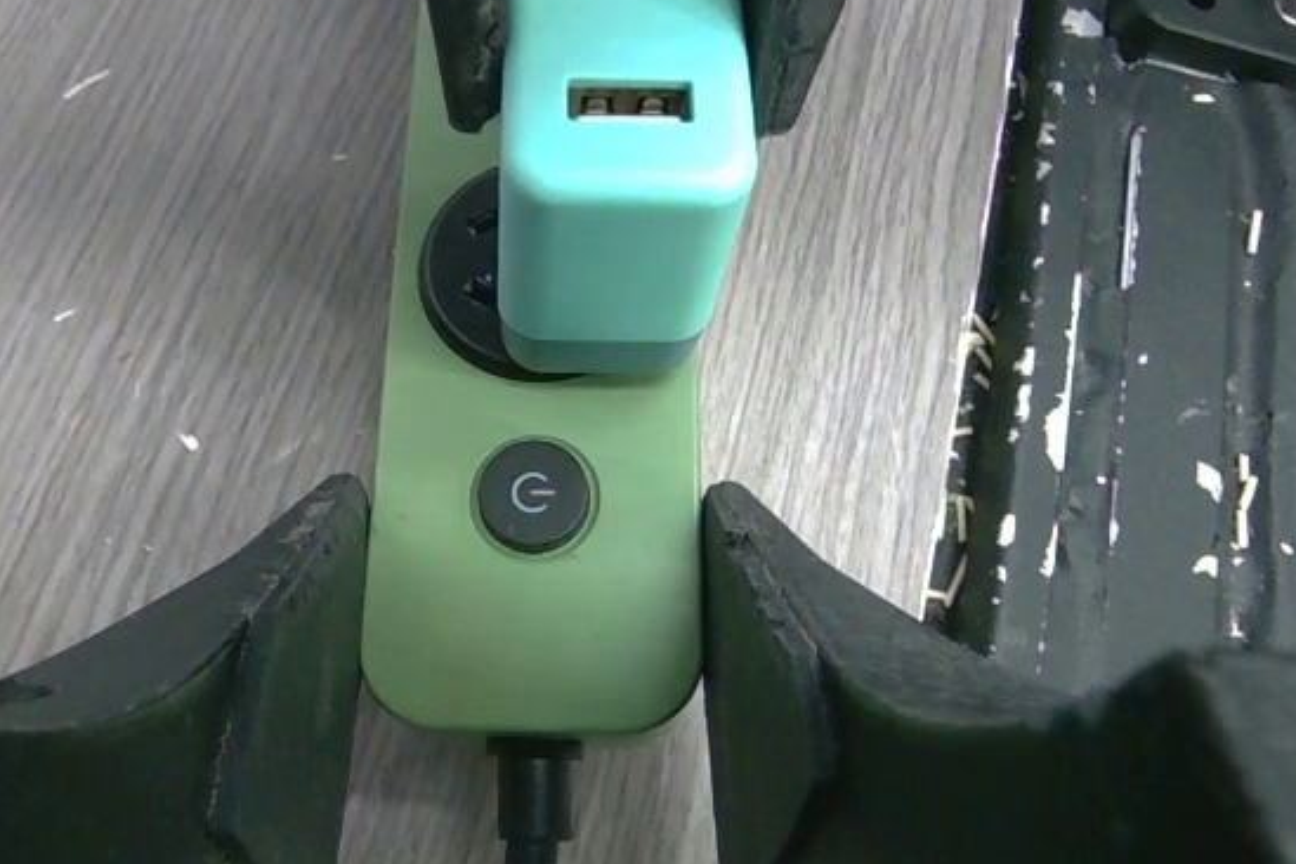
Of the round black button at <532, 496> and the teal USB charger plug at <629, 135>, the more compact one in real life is the round black button.
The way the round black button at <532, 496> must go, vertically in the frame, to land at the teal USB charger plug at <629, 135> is up.
